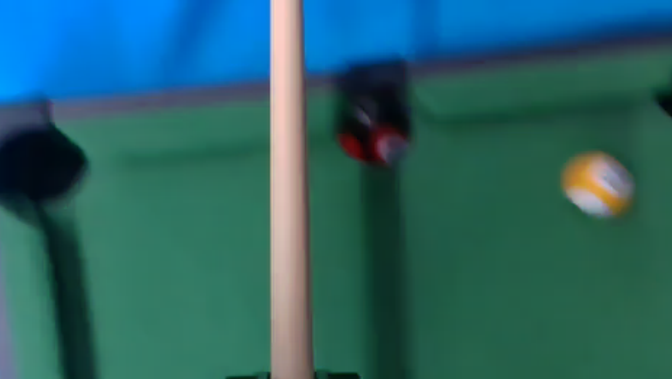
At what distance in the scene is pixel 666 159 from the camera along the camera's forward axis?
0.331m

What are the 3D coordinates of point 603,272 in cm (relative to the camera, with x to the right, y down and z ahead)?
(13.4, 4.2, 33.7)

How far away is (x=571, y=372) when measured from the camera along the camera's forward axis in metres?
0.342

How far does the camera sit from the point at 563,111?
0.321 m

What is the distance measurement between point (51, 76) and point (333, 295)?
0.602ft

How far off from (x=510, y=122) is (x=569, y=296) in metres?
0.095

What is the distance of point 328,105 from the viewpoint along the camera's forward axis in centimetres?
30.5

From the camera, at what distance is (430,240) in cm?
32.2

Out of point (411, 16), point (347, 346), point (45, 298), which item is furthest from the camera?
point (411, 16)

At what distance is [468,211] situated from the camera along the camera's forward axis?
322 millimetres

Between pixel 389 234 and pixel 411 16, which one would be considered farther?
pixel 411 16

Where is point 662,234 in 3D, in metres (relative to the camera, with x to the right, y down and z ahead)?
(0.162, 0.023, 0.336)

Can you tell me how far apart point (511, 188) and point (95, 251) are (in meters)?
0.201

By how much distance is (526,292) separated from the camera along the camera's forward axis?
0.333 meters

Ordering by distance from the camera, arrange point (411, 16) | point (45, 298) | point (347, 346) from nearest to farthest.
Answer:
point (45, 298) < point (347, 346) < point (411, 16)

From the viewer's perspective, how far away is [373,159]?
311mm

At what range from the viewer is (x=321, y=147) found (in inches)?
12.10

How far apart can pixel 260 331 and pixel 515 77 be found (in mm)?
172

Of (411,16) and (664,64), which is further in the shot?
(411,16)

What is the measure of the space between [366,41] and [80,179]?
0.162 m

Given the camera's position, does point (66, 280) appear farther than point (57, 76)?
No

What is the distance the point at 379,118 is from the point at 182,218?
0.104 metres

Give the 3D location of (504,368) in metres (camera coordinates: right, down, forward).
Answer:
(0.085, 0.091, 0.337)
